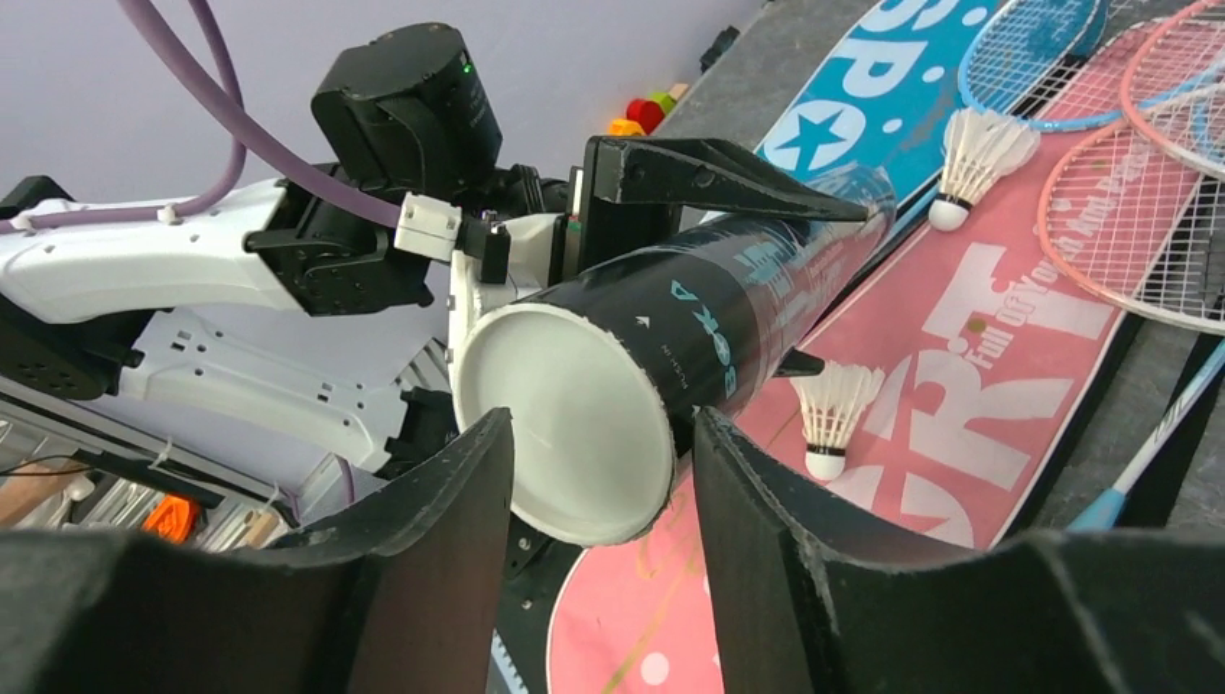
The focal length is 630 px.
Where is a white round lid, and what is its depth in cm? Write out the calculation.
Pixel: (542, 365)
Endpoints: (494, 310), (639, 534)
Size in the image = √((639 − 494)² + (534 − 310)²) = 267 px
True size ≈ 6.6 cm
Distance = focal length × true size ÷ size in the image = 630 × 6.6 ÷ 267 = 15.6 cm
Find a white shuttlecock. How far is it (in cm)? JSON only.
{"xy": [993, 140], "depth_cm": 44.7}
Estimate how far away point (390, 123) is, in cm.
26.0
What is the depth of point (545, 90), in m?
0.813
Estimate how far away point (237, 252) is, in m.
0.324
